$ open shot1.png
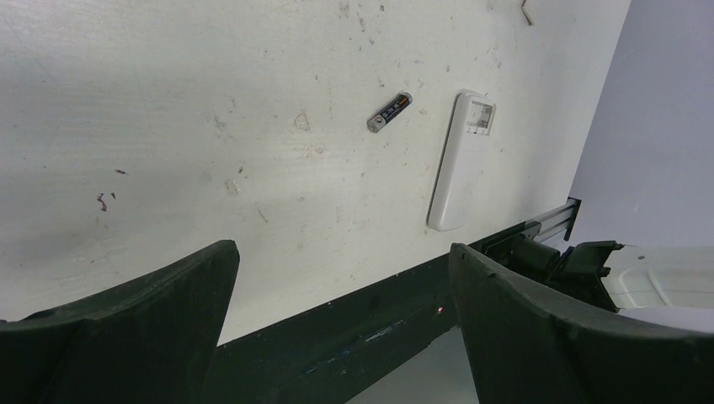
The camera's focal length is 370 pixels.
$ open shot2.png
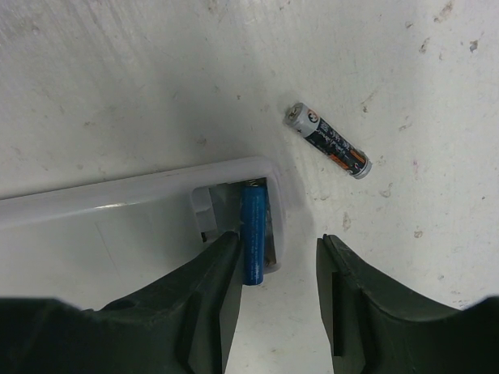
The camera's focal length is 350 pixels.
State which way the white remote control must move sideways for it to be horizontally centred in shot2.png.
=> Right.
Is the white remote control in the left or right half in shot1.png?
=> Right.
